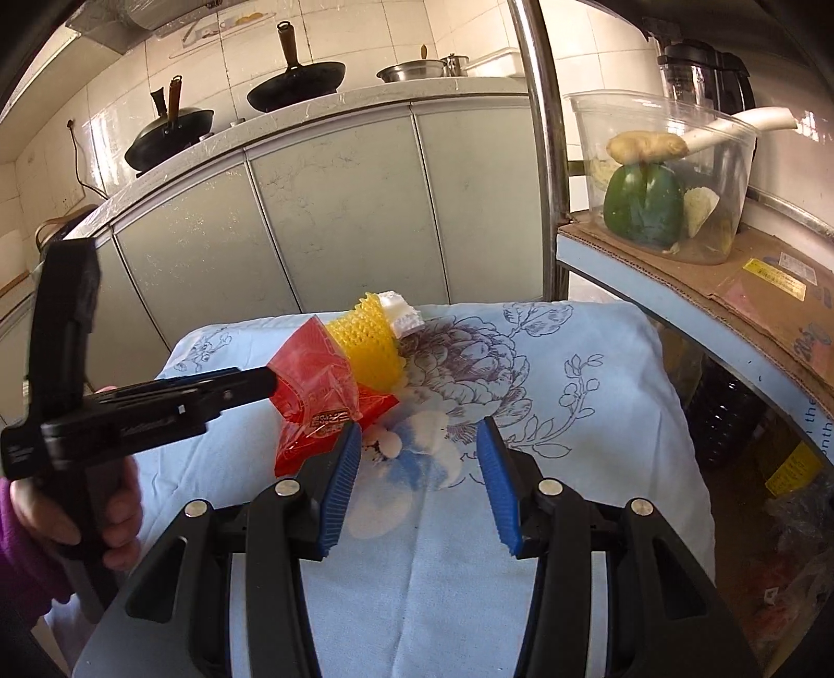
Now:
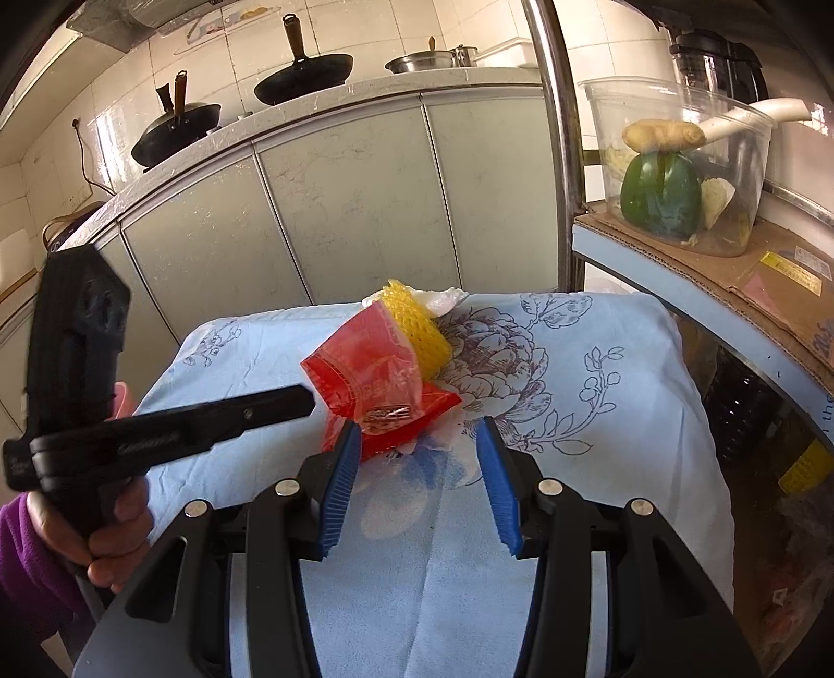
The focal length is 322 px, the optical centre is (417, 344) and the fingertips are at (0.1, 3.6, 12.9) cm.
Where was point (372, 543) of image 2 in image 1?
[359, 542]
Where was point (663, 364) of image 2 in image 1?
[642, 370]
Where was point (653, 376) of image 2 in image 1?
[631, 382]
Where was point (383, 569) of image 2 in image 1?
[370, 567]
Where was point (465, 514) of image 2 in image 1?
[447, 514]
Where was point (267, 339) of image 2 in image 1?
[257, 347]
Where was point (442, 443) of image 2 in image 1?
[425, 447]
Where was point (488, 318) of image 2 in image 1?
[471, 327]
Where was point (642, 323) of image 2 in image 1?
[621, 330]
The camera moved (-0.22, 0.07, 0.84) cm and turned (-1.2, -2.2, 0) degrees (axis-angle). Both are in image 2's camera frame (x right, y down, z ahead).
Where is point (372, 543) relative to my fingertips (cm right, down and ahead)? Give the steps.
In image 1: (359, 542)
Lens distortion: too large to triangulate
Depth: about 14.1 cm
Right of the camera: about -2.3 cm
Down from the camera: about 10.1 cm
Offset = (right, down, depth) - fingertips = (-2.3, 10.1, 14.1) - (0.1, 3.6, 12.9) = (-2.4, 6.5, 1.2) cm
Between the fingers? no
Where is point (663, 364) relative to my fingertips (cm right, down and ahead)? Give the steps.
In image 1: (642, 370)
Lens distortion: too large to triangulate
Depth: about 16.2 cm
Right of the camera: about 15.8 cm
Down from the camera: about 1.3 cm
Offset = (right, down, depth) - fingertips = (15.8, 1.3, 16.2) - (0.1, 3.6, 12.9) = (15.7, -2.3, 3.3) cm
Between the fingers? no
